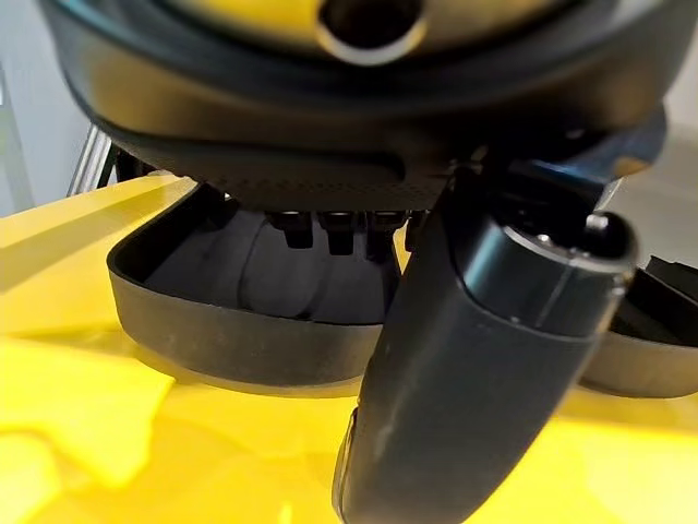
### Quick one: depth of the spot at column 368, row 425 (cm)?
around 7.6 cm

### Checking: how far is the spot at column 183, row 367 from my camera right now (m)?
around 0.150 m

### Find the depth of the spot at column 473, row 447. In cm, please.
around 6.4 cm

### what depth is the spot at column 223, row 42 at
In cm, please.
around 4.6 cm

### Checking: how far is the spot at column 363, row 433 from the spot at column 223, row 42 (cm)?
around 8.0 cm

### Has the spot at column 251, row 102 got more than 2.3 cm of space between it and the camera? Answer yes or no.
yes

